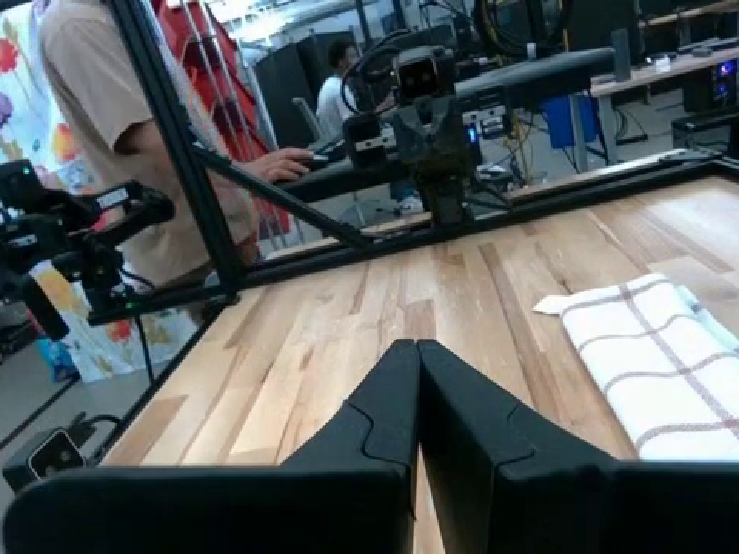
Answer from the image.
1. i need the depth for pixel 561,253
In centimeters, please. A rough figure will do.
58 centimeters from the camera.
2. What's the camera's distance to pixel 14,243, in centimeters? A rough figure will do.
Somewhere near 62 centimeters.
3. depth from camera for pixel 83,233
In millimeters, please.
Roughly 791 millimeters.
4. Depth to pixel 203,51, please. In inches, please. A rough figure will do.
The camera is 123 inches from pixel 203,51.
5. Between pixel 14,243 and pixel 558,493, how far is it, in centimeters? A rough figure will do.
Close to 74 centimeters.
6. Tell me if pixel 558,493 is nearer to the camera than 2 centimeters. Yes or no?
No.
